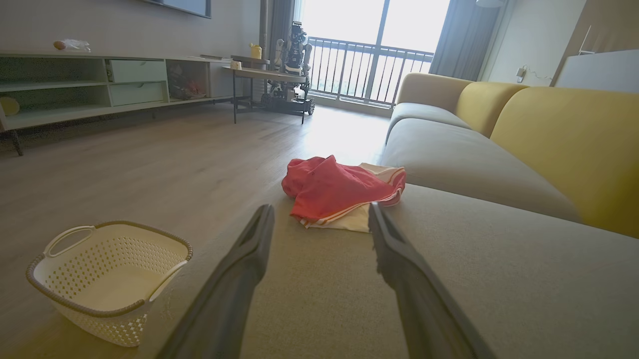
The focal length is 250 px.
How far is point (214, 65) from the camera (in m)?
2.24
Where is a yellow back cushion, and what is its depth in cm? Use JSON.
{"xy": [566, 128], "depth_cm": 83.7}
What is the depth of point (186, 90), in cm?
221.9
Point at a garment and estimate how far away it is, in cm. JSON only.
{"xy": [333, 188], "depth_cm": 38.9}
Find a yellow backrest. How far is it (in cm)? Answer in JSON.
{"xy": [484, 96], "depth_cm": 169.5}
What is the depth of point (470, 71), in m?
2.96
